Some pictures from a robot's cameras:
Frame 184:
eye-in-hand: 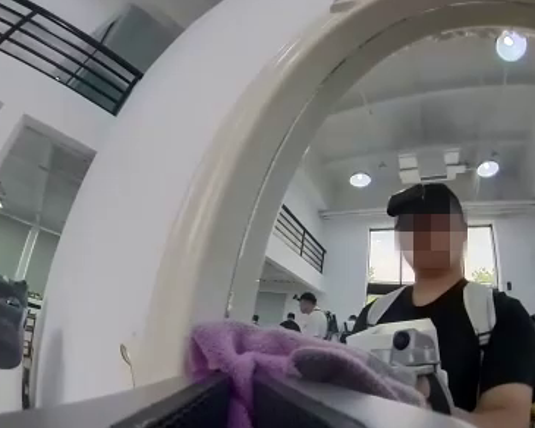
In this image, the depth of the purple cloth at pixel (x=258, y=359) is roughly 0.09 metres.
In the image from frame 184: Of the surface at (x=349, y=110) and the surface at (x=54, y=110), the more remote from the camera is the surface at (x=349, y=110).
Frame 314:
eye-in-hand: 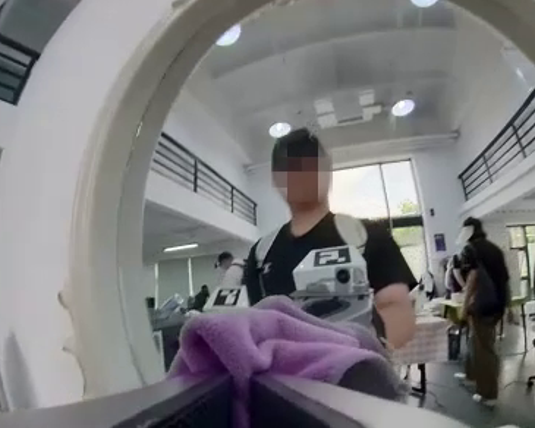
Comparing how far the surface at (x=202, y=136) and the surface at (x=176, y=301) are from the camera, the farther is the surface at (x=202, y=136).
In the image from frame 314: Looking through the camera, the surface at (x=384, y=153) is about 5.99 metres away.
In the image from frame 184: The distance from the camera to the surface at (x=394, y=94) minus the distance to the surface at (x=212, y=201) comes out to 3.83 metres.
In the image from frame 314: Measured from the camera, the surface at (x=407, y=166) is 5.97 metres away.
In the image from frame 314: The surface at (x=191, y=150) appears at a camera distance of 4.11 metres.
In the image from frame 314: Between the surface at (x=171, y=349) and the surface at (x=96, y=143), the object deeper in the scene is the surface at (x=171, y=349).
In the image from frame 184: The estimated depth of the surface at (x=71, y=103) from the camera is 1.59 metres.
